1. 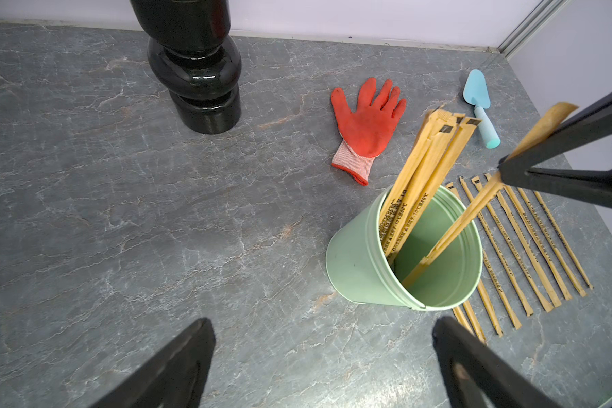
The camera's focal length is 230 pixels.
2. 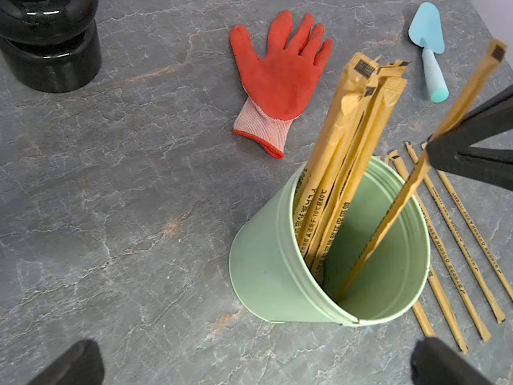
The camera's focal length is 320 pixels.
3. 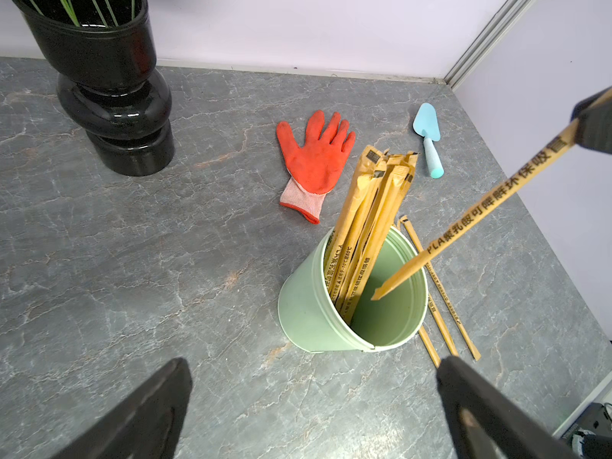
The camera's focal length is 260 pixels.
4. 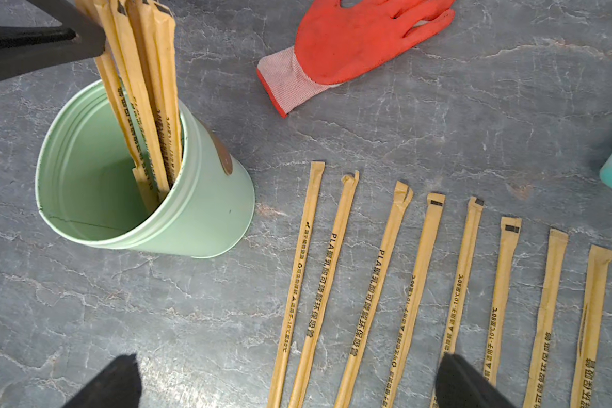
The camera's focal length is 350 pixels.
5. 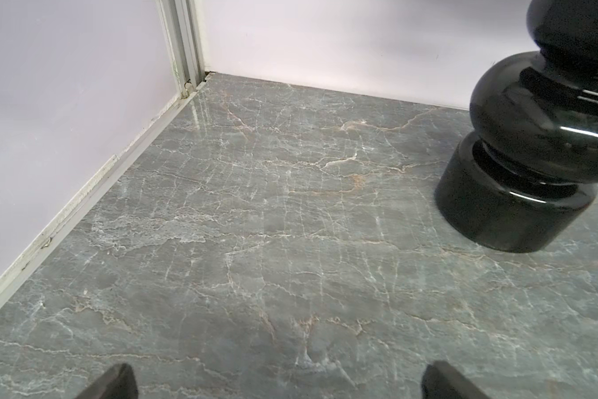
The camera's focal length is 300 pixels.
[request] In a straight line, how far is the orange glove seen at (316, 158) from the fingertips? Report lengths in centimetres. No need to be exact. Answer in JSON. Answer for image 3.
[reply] {"answer_cm": 38}
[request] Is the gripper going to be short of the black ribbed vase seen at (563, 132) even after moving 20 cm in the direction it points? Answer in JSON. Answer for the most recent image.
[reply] {"answer": false}
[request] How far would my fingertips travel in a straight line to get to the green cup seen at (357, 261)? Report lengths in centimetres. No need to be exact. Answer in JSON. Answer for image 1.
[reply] {"answer_cm": 13}
